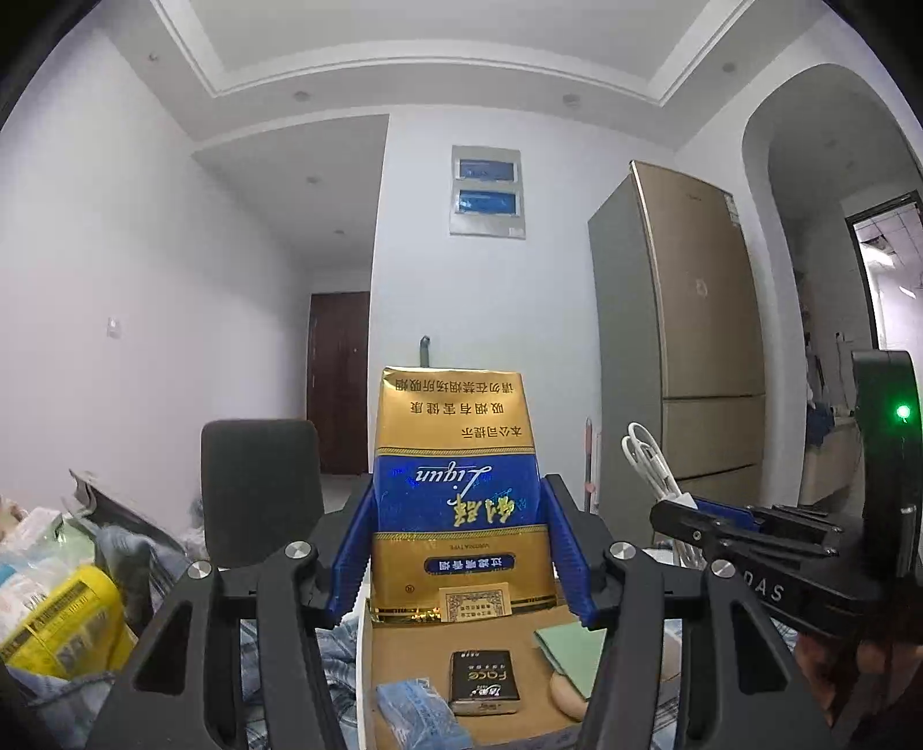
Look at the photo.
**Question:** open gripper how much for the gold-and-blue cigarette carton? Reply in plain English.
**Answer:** The gold-and-blue cigarette carton measures 5.1 centimeters across.

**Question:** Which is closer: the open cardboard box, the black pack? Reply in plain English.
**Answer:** In the comparison between the open cardboard box and the black pack, the closer to the camera is the black pack.

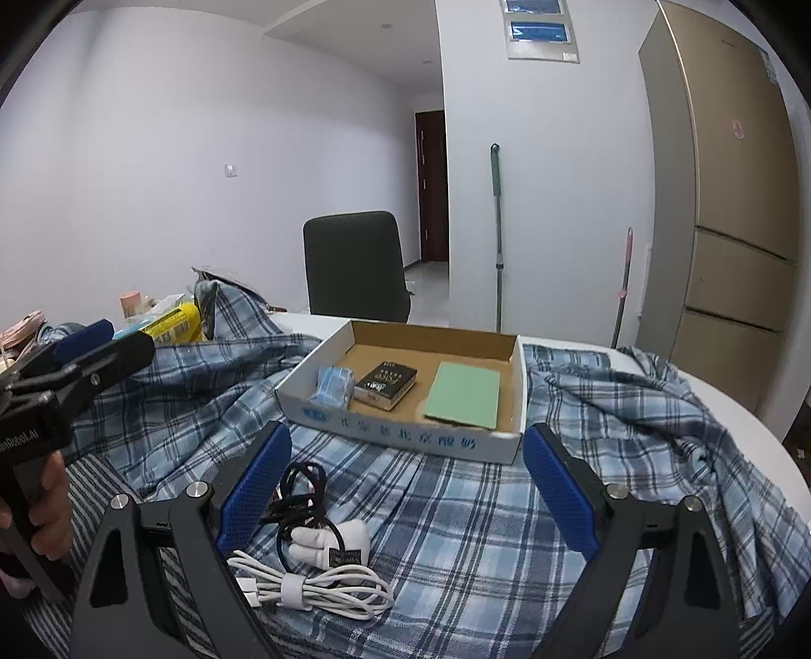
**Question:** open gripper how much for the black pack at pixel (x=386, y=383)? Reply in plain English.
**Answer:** The black pack at pixel (x=386, y=383) measures 5.4 centimeters across.

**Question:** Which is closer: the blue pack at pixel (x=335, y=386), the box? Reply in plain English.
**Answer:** In the comparison between the blue pack at pixel (x=335, y=386) and the box, the closer to the camera is the box.

